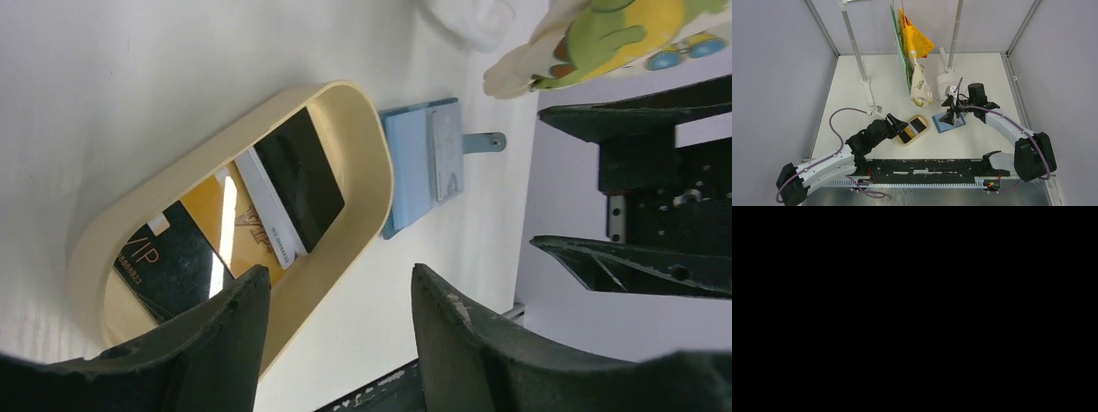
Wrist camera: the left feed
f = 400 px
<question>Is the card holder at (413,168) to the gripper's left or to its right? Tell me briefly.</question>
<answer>Easy: right.</answer>
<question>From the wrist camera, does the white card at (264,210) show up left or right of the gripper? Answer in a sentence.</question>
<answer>Pretty sure it's left.</answer>
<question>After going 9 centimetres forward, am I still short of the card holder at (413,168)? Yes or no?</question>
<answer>yes</answer>
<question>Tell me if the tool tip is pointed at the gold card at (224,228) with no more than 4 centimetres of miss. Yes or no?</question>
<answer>no</answer>
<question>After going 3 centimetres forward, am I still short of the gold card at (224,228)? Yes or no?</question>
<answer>yes</answer>
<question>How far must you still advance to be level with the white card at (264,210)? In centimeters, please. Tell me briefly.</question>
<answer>Around 6.9 centimetres to go.</answer>
